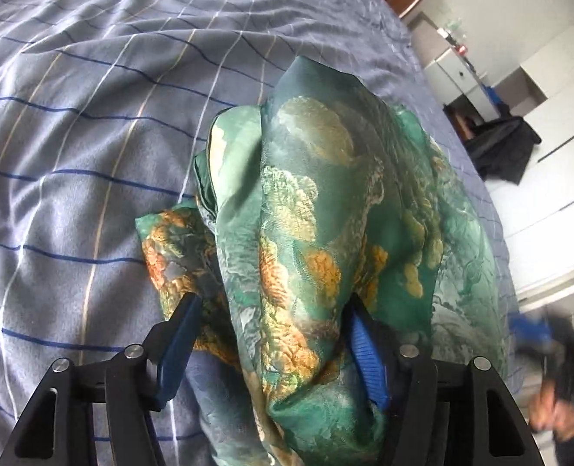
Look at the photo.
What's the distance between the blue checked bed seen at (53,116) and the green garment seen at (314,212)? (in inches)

Around 7.1 inches.

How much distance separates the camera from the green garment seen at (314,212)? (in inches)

Around 3.3 inches.

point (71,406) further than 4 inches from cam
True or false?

False.

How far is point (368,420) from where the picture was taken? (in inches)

Around 3.0 inches.

